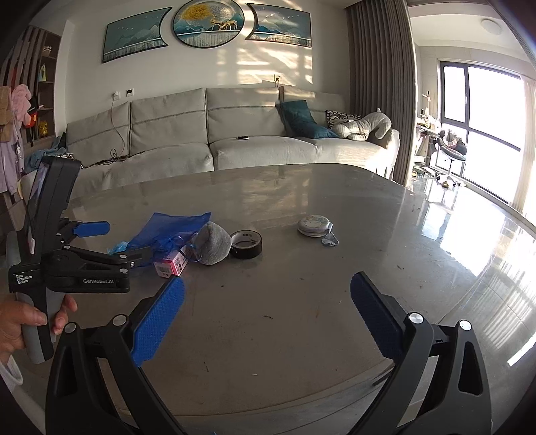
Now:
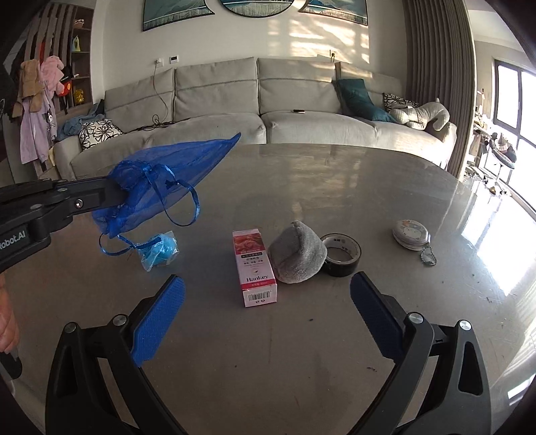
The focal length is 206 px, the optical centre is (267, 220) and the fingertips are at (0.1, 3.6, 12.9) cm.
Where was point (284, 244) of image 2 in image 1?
[200, 236]
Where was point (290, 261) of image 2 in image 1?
[204, 247]
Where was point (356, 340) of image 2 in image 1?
[255, 298]
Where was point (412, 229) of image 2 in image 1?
[314, 221]
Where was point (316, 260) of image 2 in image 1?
[224, 246]
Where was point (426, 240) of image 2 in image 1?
[326, 228]
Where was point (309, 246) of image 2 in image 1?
[216, 236]
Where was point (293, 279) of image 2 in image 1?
[208, 260]
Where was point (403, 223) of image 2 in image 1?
[307, 218]
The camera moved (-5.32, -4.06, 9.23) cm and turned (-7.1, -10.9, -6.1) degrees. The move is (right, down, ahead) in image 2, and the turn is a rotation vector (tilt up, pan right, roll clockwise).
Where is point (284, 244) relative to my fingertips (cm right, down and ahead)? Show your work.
In image 1: (200, 236)
Lens distortion: too large to triangulate
Estimated depth: about 18.9 cm
Right of the camera = (x - centre x) * depth / focal length = (284 - 267) * 18.9 / 206 = 1.6 cm
Down from the camera = (y - centre y) * depth / focal length = (244 - 220) * 18.9 / 206 = 2.2 cm
Offset = (right, down, depth) - fingertips = (1.6, 2.2, 18.9) - (0.1, 3.6, 12.9) = (1.5, -1.4, 6.0) cm
If I closed now, would that point be between the fingertips? no
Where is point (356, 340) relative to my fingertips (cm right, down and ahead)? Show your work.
In image 1: (255, 298)
Lens distortion: too large to triangulate
Estimated depth: about 14.1 cm
Right of the camera: about 7.5 cm
Down from the camera: about 10.1 cm
Offset = (right, down, depth) - fingertips = (7.5, 10.1, 14.1) - (0.1, 3.6, 12.9) = (7.4, 6.5, 1.2) cm
If I closed now, would that point be between the fingertips? no
